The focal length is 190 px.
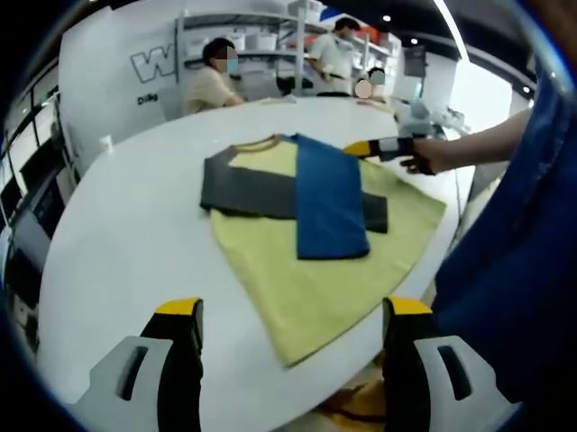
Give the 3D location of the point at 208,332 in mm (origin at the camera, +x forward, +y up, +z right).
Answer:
(147, -111, -81)

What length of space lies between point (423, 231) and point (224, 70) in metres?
1.48

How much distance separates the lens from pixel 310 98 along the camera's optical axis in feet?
3.90

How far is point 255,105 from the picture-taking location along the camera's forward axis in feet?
3.06

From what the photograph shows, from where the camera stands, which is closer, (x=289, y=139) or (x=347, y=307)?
(x=347, y=307)

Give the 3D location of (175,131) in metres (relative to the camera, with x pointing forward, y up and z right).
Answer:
(0.630, 0.354, -0.488)

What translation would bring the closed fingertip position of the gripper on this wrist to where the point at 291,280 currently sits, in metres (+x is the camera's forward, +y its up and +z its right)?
(0.070, -0.016, 0.001)

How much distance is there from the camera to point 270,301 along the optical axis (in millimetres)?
176

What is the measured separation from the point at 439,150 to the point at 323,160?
245mm

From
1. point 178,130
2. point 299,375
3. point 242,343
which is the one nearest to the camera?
point 299,375

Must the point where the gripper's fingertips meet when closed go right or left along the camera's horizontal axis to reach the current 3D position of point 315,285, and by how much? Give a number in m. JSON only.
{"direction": "right", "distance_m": 0.025}

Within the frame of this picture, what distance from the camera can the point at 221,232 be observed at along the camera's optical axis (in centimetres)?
23.7

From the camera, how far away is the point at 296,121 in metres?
0.65

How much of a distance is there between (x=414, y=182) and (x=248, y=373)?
44.9 cm

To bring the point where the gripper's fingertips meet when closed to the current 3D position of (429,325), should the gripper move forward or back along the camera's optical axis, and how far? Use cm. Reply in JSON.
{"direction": "back", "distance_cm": 5.9}

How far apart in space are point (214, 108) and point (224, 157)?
0.92 meters

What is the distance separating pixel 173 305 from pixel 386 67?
4955mm

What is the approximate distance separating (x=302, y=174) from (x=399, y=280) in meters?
0.24

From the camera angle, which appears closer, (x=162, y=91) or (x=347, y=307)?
(x=347, y=307)

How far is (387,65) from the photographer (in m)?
2.91

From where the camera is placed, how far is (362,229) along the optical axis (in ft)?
0.82

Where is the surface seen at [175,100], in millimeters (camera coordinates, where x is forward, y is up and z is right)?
(1132, 956, -962)

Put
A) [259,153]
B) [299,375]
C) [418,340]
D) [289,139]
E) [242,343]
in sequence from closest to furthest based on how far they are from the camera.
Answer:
1. [418,340]
2. [299,375]
3. [242,343]
4. [259,153]
5. [289,139]

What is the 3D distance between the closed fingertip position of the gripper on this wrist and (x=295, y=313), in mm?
60

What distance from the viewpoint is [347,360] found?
13.3 cm

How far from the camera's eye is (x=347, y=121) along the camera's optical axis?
719 millimetres

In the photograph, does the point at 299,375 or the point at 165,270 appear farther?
the point at 165,270
